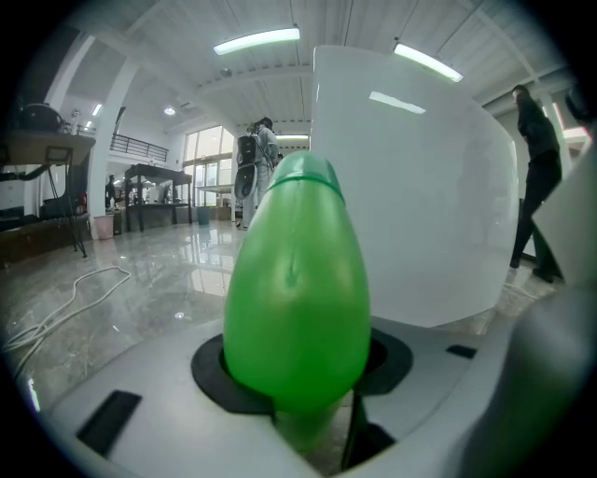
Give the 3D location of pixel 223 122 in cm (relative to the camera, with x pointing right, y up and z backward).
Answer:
(-207.1, 316.1, -286.0)

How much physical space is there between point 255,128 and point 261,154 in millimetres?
408

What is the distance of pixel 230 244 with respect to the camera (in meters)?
0.95

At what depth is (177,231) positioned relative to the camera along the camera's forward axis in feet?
4.39

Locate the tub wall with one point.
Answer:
(421, 186)

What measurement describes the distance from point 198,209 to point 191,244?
1.52m

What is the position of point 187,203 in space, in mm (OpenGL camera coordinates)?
(-1942, 623, -2020)

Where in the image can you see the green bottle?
(299, 289)

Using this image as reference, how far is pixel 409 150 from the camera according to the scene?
179mm

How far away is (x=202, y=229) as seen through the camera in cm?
161.0

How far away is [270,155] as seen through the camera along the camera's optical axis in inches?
60.46

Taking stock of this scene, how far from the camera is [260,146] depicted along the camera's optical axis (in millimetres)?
1464

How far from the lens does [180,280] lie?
39.3 cm

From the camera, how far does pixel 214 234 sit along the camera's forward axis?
127.5cm
